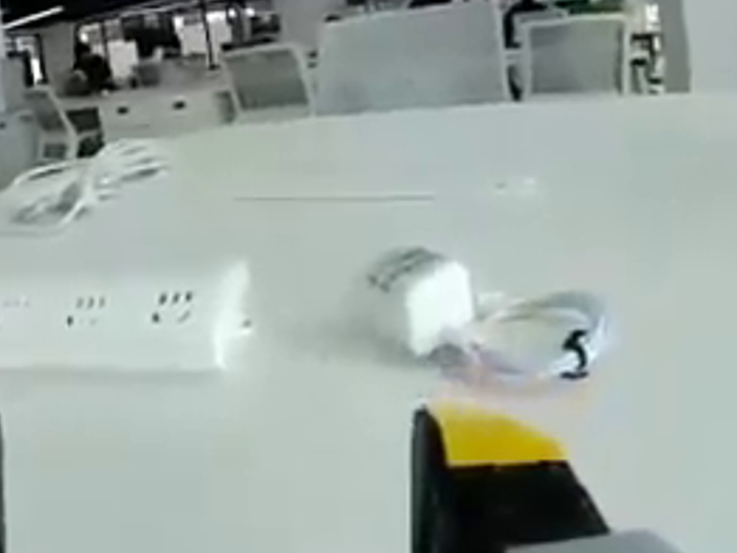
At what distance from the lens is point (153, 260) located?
42.1 centimetres

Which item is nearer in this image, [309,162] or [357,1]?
[309,162]

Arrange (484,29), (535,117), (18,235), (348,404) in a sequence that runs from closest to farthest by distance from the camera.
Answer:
(348,404), (18,235), (535,117), (484,29)

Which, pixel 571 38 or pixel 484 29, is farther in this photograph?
pixel 571 38

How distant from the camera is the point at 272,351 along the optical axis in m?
0.285

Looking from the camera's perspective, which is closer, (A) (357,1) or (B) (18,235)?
(B) (18,235)

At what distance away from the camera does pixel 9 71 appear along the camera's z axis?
11.072ft

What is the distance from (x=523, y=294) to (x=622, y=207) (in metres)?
0.163

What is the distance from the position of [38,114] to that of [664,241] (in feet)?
12.574

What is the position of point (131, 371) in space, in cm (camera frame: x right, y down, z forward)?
(-10.7, 4.7, 26.1)

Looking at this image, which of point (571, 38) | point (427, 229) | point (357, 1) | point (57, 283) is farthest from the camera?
point (357, 1)

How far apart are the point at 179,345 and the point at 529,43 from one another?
2244 millimetres

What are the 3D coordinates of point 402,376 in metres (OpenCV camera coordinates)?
(0.016, 0.043, 0.254)

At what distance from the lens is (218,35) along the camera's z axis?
4.271 meters

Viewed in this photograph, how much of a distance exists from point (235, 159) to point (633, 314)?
620 millimetres

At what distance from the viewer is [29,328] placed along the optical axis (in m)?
0.260

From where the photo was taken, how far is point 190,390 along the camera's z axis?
9.95 inches

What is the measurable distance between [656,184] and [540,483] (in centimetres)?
43.8

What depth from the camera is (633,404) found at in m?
0.212

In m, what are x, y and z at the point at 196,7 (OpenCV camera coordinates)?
(-1.300, -2.112, 4.193)

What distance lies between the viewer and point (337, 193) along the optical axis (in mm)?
558

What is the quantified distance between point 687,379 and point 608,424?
0.147ft

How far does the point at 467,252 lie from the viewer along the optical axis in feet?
1.250
